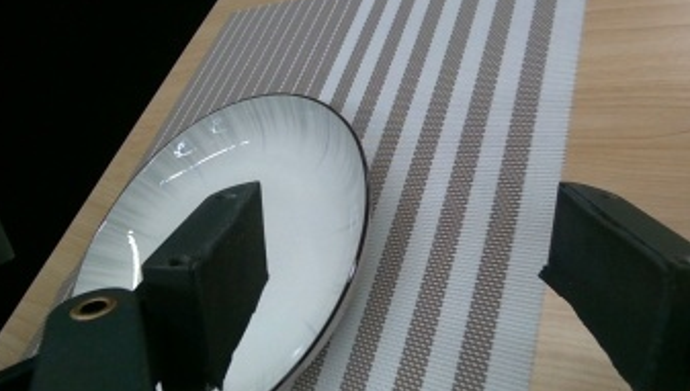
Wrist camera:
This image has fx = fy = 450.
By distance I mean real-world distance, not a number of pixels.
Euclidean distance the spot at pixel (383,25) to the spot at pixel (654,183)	8 in.
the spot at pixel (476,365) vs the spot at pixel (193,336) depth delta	4 in.
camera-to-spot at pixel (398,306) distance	7 in.
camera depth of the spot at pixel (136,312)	3 in.
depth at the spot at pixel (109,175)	14 in.
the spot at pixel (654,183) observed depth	6 in.
